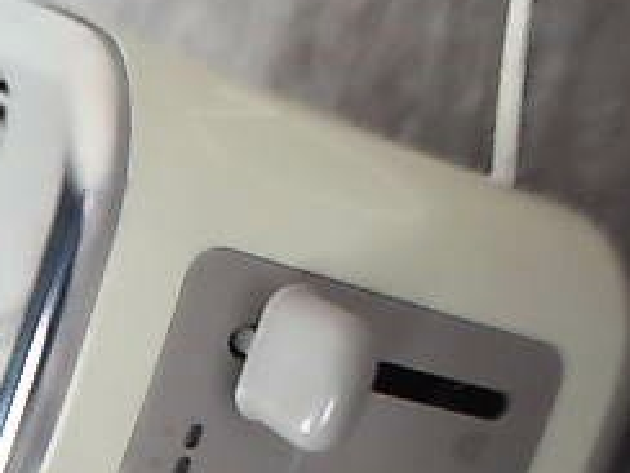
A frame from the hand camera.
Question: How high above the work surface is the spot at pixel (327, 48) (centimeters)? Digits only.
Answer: 0.0

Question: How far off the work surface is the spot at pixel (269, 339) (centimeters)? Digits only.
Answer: 13.6

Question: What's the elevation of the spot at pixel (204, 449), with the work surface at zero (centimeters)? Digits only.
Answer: 13.7

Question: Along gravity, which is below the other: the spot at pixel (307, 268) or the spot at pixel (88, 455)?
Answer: spot at pixel (307, 268)

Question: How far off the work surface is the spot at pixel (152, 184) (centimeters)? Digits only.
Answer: 16.5

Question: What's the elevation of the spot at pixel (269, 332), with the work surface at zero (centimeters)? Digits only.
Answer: 13.6

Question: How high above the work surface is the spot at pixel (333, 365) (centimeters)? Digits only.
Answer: 13.2

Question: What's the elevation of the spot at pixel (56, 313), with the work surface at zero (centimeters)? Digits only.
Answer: 17.7

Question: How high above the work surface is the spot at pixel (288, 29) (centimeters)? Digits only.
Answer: 0.0

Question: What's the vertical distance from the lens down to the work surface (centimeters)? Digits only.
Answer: 26.9

